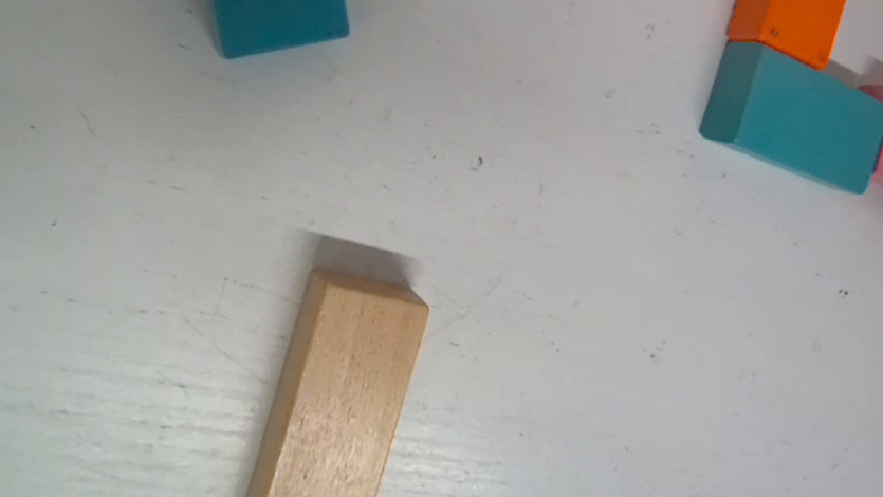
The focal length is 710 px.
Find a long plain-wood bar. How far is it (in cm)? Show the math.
Location: (326, 454)
Edges: (262, 439), (383, 473)
Size in pixels = sqrt((383 - 262)**2 + (473 - 439)**2) = 126 px
Actual size ~ 3.2 cm
Distance from the camera = focal length * actual size / size in pixels = 710 * 3.2 / 126 = 18.0 cm
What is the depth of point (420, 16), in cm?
18.1
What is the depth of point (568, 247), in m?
0.207
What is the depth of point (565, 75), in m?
0.198
